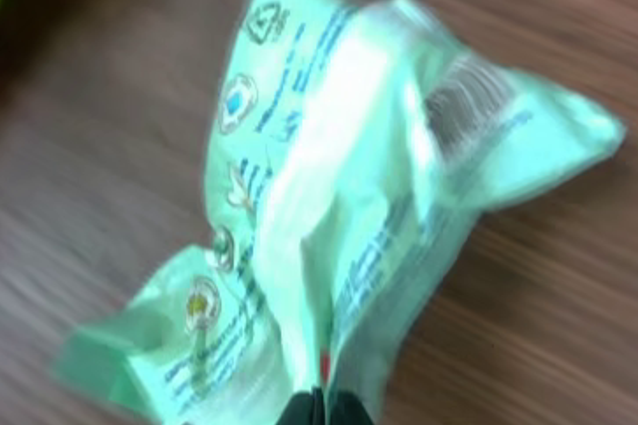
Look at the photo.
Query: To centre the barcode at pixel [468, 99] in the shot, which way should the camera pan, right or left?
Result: Right
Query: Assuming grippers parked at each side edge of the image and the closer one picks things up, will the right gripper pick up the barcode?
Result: Yes
